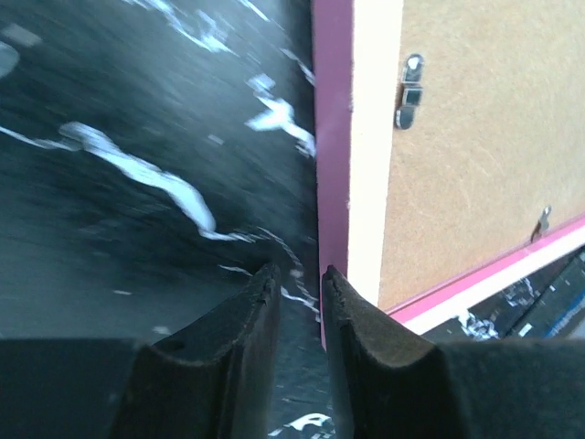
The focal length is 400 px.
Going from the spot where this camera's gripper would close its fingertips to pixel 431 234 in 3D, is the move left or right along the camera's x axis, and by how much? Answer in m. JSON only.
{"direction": "right", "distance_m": 0.062}

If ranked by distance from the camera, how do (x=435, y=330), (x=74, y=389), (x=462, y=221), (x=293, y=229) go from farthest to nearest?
(x=435, y=330) → (x=462, y=221) → (x=293, y=229) → (x=74, y=389)

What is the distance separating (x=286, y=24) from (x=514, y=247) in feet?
0.625

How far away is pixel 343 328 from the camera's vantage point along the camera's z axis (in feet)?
0.282

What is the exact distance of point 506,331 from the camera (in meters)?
0.306

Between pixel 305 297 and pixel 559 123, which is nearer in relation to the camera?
pixel 305 297

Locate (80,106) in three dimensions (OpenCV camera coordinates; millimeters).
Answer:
(-50, -27, 95)

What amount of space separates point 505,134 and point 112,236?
0.163m

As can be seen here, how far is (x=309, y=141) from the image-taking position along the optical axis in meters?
0.130

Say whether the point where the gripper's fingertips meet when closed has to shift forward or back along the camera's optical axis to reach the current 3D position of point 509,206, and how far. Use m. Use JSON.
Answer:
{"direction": "forward", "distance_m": 0.053}

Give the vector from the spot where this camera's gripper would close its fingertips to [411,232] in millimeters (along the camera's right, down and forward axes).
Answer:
(50, -13, 22)

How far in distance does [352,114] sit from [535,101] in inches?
4.26

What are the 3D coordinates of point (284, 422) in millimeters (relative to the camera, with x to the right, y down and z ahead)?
(-4, 107, 206)

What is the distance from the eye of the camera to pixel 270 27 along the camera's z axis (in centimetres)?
10.7

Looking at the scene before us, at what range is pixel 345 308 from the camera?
97 mm

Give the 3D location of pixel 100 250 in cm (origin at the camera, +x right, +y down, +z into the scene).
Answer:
(-5.5, 0.9, 11.3)

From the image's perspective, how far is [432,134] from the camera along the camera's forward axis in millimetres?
150

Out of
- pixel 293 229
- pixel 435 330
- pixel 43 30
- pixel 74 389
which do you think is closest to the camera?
pixel 74 389

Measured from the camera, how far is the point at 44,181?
0.323 feet

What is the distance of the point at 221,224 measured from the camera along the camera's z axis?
5.08 inches

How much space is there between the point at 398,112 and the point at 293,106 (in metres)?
0.038

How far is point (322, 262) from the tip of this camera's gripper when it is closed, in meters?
0.013

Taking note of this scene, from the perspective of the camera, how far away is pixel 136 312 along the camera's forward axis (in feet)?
0.424

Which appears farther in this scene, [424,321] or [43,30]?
[424,321]

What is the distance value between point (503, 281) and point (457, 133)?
0.119 m

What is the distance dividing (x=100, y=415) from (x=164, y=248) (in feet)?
0.313

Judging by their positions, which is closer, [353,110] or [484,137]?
[353,110]
